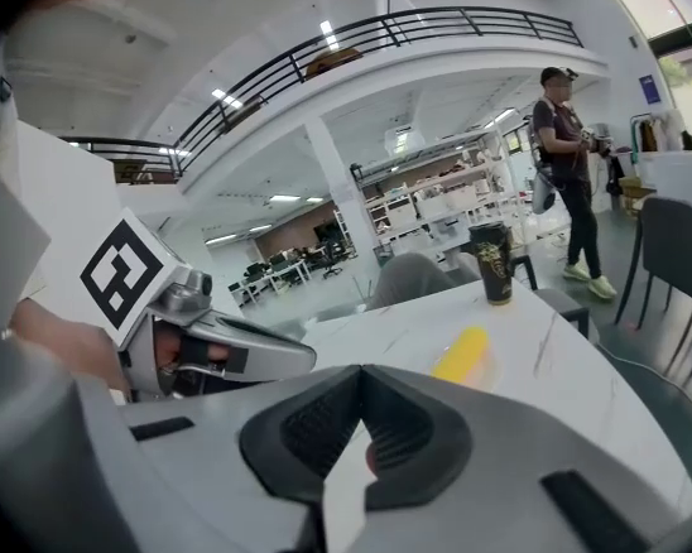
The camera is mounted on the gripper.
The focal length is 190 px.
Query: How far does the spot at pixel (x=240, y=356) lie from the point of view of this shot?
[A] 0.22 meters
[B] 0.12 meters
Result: [B]
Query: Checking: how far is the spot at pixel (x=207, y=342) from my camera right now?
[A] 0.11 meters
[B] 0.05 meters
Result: [A]
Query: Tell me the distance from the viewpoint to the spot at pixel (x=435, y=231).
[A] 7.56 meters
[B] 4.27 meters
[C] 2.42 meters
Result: [C]
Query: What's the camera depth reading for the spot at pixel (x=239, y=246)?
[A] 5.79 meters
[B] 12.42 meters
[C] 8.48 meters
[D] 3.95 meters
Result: [A]
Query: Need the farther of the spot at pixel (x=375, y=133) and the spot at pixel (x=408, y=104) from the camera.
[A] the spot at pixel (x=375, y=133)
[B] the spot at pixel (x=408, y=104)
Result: [A]
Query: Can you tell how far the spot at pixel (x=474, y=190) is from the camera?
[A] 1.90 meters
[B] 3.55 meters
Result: [A]
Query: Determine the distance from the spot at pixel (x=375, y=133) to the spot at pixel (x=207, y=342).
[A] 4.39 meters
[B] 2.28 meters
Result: [A]
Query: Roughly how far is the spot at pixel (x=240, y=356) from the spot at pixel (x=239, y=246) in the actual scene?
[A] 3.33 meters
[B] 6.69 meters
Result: [B]
